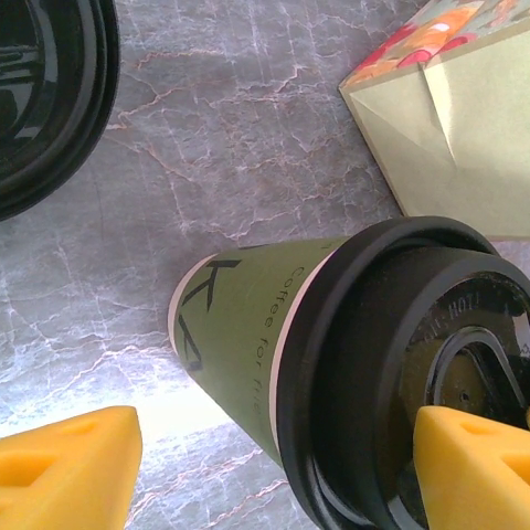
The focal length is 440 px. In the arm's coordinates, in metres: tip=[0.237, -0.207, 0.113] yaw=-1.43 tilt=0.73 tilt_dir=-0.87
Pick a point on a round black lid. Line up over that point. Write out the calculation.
Round black lid: pixel (21, 72)
Going straight down, the gripper lands at: (275, 426)
Gap right in the picture ≈ -0.038 m
Gap up in the picture ≈ 0.083 m
Picture right, in the arm's axes = (cos(yaw), sin(yaw)) = (cos(-1.43), sin(-1.43)) = (0.140, -0.990)
Picture up, in the arm's axes = (-sin(yaw), cos(yaw)) = (0.990, 0.140)
Move = gap right * picture right + gap up * picture up = -0.038 * (0.140, -0.990) + 0.083 * (0.990, 0.140) = (0.077, 0.049) m
New position = tip + move = (0.237, -0.207) + (0.077, 0.049) = (0.314, -0.158) m
Length of the move = sqrt(0.077^2 + 0.049^2) = 0.091 m
Already lined up (within 0.02 m)? 0.091 >= 0.02, so no
